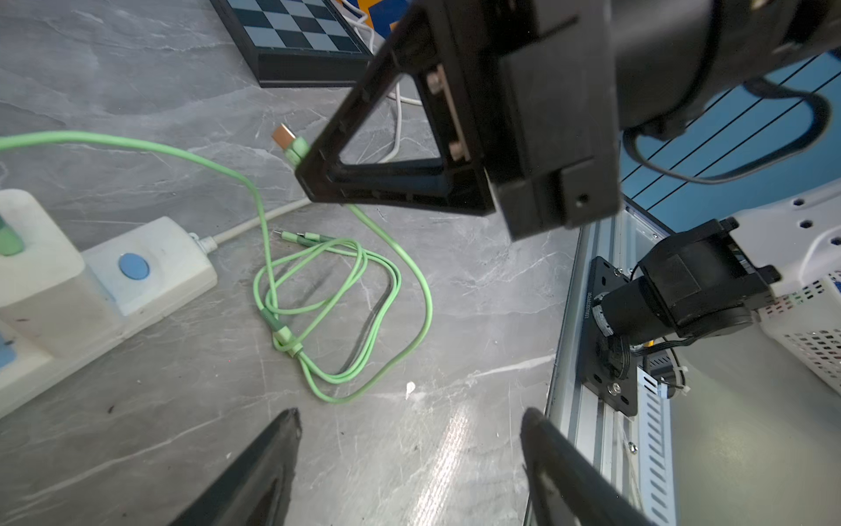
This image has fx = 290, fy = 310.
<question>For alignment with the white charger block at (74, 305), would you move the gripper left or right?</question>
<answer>Left!</answer>
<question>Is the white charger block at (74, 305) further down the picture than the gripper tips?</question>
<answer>No.</answer>
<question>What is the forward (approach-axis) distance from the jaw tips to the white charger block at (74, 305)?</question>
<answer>5.0 centimetres along the approach axis.</answer>
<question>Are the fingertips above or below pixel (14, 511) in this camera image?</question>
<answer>The fingertips appear above pixel (14, 511) in the camera image.</answer>
